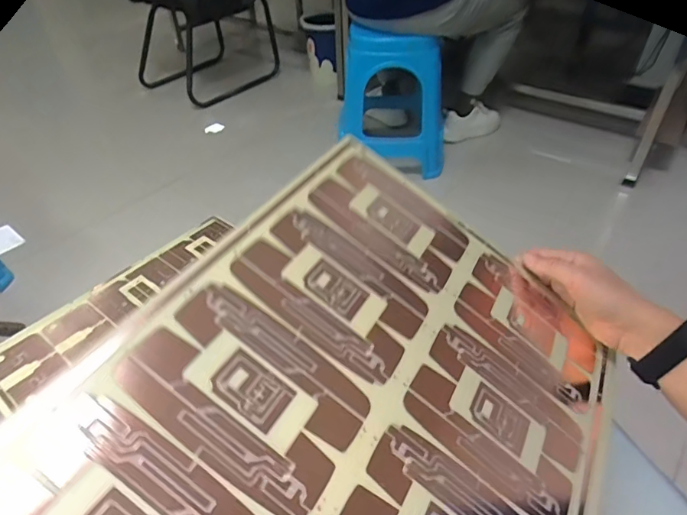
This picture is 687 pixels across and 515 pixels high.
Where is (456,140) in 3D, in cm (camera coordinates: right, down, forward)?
(42.3, -43.8, 177.9)

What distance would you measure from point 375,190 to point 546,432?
249 mm

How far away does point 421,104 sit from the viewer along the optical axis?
63.62 inches

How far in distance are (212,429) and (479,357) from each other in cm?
21.4

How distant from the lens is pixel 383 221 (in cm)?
42.6

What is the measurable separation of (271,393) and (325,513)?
0.078m

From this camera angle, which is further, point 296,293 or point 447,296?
point 447,296

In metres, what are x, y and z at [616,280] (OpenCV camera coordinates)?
(0.240, 0.021, 0.418)

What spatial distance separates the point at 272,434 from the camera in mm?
292

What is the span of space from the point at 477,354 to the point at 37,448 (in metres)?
0.301

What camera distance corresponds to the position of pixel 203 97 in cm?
233.9

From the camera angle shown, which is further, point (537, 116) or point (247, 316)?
point (537, 116)

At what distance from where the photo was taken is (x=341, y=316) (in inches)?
14.01

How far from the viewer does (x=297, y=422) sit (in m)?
0.301

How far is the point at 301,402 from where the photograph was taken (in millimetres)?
310

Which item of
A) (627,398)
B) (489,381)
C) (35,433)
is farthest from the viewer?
(627,398)

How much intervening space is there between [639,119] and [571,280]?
4.856 feet

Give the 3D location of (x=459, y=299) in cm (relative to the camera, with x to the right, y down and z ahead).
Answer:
(10.0, 3.6, 41.1)

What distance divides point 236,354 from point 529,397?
234mm

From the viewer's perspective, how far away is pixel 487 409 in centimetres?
36.0

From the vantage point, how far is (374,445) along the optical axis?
31.1 cm

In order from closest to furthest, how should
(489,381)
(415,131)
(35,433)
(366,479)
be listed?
1. (35,433)
2. (366,479)
3. (489,381)
4. (415,131)

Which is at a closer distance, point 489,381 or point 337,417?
point 337,417
